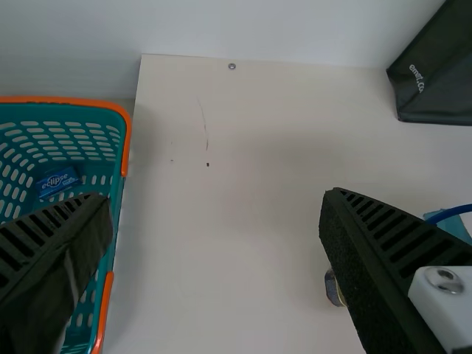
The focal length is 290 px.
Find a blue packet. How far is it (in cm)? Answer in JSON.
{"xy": [60, 181], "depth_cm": 55.3}
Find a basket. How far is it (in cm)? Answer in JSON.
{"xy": [48, 133], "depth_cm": 49.2}
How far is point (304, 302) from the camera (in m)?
0.404
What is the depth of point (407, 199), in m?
0.490
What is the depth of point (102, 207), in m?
0.103
